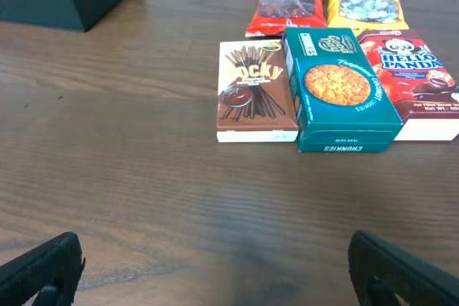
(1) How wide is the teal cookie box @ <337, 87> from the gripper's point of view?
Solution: 7.8 cm
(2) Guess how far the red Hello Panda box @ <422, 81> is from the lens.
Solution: 26.1 cm
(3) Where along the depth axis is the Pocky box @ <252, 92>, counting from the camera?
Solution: 27.8 cm
